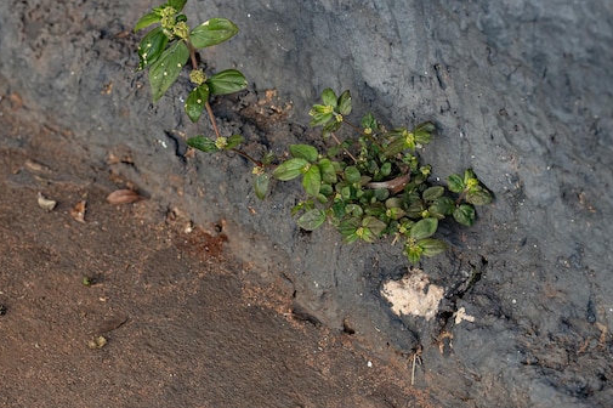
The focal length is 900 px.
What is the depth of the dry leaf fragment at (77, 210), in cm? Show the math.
Opposite edges: (81, 199), (79, 222)
Real span ≈ 9.7 cm
Span in pixels = √((81 - 79)² + (222 - 199)²) = 23 px
Depth = focal length · real span / span in pixels = 900 · 9.7 / 23 = 379.6 cm
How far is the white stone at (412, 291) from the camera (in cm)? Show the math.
Opposite edges: (380, 292), (445, 292)
Real span ≈ 23.7 cm
Span in pixels = 445 - 380 = 65 px
Depth = focal length · real span / span in pixels = 900 · 23.7 / 65 = 328.2 cm
